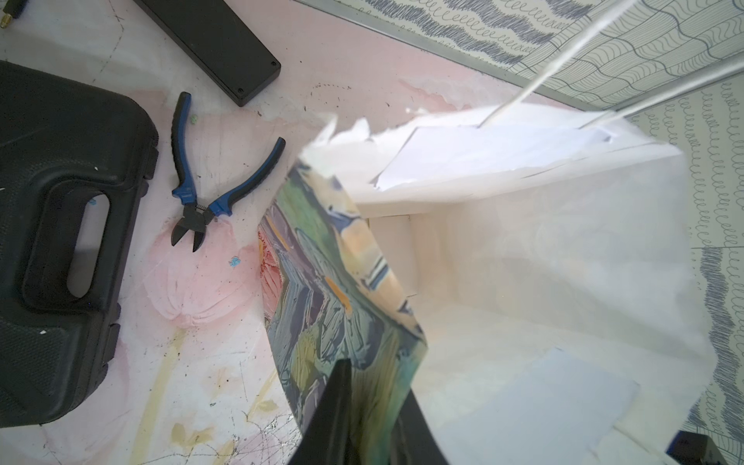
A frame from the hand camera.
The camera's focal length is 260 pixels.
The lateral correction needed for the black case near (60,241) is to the left.
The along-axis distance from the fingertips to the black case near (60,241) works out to 11.7 cm.
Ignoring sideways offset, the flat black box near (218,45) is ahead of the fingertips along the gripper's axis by 27.2 cm.
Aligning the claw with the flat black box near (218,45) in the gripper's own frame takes 16.0 cm to the left and 12.5 cm up.
